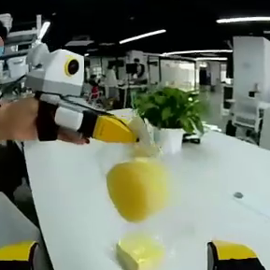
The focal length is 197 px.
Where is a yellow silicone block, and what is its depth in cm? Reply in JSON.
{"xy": [137, 188], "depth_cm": 21.5}
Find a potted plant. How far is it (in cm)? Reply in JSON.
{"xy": [173, 110], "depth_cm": 83.7}
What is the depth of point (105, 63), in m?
5.82
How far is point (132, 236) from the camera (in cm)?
42.2
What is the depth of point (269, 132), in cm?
250.3
